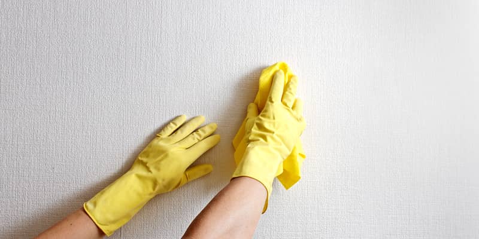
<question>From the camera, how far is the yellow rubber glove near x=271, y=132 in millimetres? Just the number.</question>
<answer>837</answer>
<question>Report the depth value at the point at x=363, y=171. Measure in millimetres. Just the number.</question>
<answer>916</answer>
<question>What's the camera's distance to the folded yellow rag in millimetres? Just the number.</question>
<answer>871</answer>
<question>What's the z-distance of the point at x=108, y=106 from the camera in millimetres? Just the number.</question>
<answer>877</answer>
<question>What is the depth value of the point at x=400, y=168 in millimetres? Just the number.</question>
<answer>926</answer>
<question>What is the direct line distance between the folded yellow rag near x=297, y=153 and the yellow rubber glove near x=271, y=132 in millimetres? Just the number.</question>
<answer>73</answer>
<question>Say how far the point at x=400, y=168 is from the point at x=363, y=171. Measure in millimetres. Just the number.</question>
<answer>77</answer>
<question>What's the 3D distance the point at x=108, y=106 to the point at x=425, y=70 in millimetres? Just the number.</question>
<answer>624</answer>
